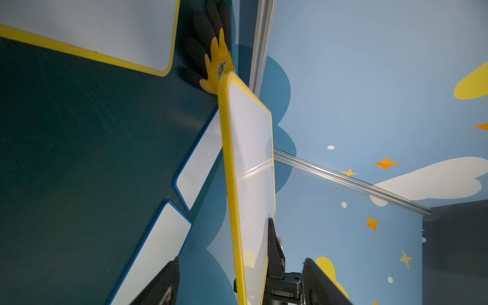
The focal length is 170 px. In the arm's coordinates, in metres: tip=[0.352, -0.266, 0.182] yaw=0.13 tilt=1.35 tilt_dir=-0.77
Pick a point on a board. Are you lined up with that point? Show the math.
Board: pixel (250, 158)
Where the gripper would land if it went straight down: left of the picture
Error right in the picture ≈ 0.063 m
Error up in the picture ≈ -0.038 m
Picture right, in the arm's axes = (cos(yaw), sin(yaw)) = (cos(0.13), sin(0.13)) = (0.992, 0.130)
Picture up, in the arm's axes = (-sin(yaw), cos(yaw)) = (-0.130, 0.992)
Move = error right × picture right + error up × picture up = 0.063 × (0.992, 0.130) + (-0.038) × (-0.130, 0.992) = (0.067, -0.030) m
Goal = tip + move = (0.352, -0.266) + (0.067, -0.030) = (0.419, -0.296) m
Distance to move = √(0.067² + (-0.030)²) = 0.073 m
Lined up (within 0.02 m)? 0.073 ≥ 0.02, so no
